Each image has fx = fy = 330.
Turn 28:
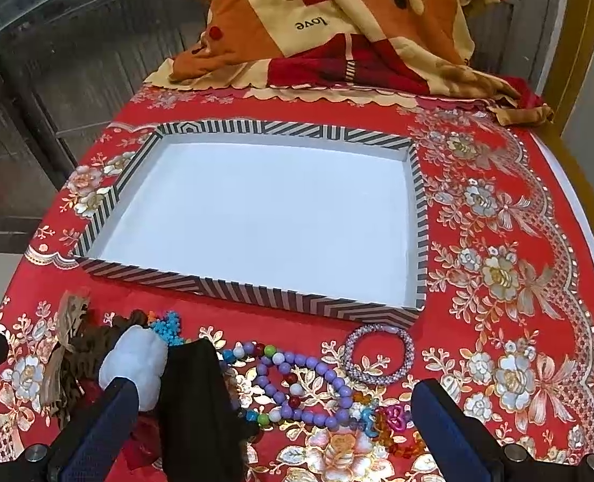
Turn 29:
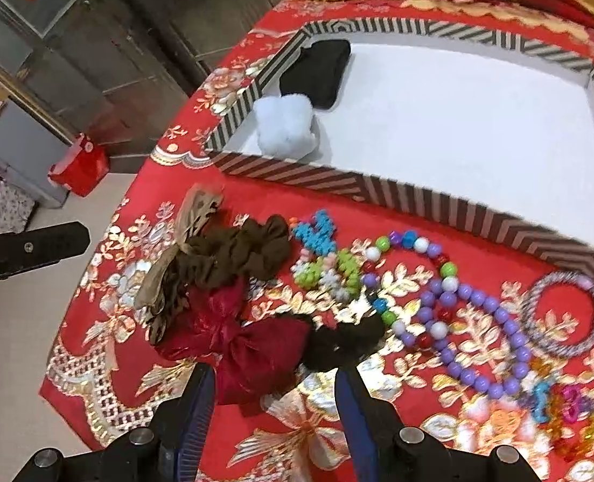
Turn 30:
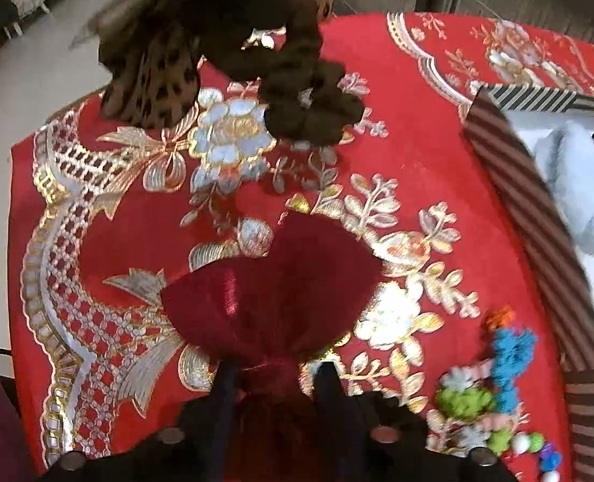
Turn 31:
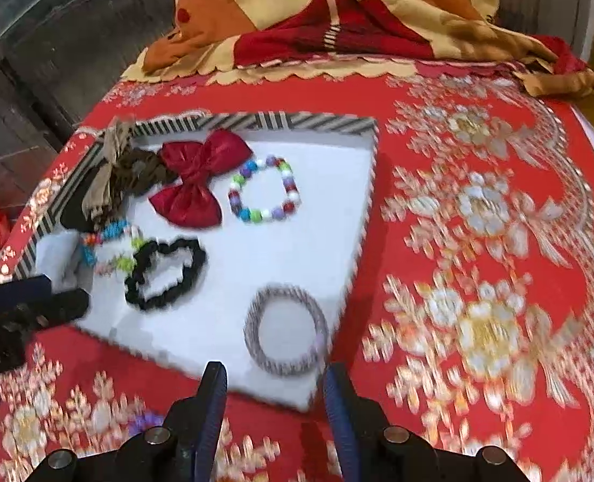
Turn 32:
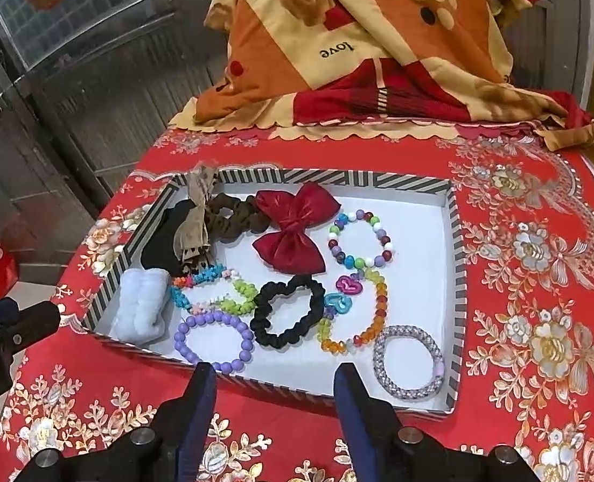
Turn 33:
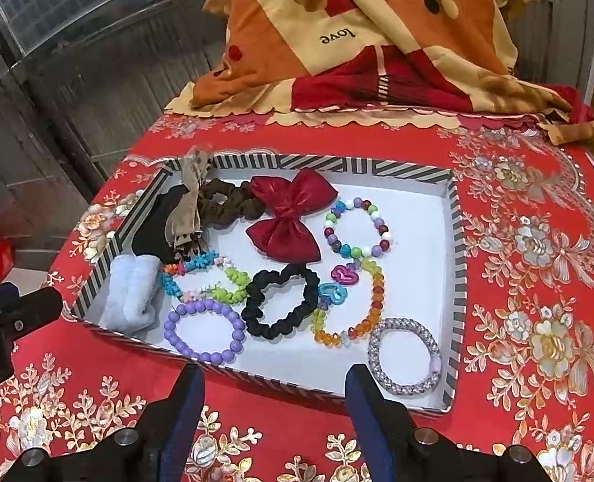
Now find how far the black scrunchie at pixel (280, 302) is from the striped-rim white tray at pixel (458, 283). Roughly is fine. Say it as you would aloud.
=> fourteen centimetres
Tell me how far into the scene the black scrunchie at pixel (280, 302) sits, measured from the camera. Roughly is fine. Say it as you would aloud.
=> twenty-seven centimetres
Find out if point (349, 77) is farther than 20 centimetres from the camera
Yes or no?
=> yes
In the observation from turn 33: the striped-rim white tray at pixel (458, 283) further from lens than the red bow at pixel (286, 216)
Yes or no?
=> no
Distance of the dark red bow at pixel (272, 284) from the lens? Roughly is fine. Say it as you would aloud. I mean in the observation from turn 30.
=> twelve centimetres
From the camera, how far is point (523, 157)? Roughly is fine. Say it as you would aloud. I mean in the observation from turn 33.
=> thirty-six centimetres
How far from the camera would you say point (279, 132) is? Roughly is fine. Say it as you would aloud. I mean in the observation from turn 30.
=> twelve centimetres
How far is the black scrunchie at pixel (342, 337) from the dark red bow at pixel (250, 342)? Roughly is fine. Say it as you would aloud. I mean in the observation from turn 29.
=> five centimetres
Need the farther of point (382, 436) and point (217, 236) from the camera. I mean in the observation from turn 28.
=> point (217, 236)
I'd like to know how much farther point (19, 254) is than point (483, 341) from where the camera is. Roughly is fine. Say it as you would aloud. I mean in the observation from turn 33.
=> one hundred fifty-four centimetres
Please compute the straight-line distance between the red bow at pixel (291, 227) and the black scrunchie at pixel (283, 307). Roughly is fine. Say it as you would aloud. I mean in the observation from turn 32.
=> eight centimetres
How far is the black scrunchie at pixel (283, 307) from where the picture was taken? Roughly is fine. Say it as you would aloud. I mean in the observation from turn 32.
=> twenty-eight centimetres
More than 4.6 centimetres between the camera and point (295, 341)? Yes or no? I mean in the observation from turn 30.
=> yes
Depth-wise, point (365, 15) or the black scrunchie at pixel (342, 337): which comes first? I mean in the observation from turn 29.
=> the black scrunchie at pixel (342, 337)
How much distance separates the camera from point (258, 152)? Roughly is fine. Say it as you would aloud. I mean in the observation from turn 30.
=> seventeen centimetres
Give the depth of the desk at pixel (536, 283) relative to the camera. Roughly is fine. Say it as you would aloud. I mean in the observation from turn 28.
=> twenty-nine centimetres
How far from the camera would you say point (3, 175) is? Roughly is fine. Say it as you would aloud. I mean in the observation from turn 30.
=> one hundred twenty-one centimetres
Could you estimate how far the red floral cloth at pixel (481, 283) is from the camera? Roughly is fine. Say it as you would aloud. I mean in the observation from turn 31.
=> twenty-one centimetres
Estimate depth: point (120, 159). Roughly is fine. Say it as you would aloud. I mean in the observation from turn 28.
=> forty-three centimetres
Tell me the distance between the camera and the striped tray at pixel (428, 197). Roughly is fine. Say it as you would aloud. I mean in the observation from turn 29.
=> eighteen centimetres
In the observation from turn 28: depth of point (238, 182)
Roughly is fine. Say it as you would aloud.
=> thirty-eight centimetres
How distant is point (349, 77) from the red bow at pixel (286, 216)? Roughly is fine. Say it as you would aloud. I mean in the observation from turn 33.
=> thirty-one centimetres
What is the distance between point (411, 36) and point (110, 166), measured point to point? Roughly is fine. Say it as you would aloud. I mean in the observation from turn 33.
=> one hundred eleven centimetres
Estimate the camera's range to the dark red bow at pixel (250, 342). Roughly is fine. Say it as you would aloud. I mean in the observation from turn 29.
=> nineteen centimetres
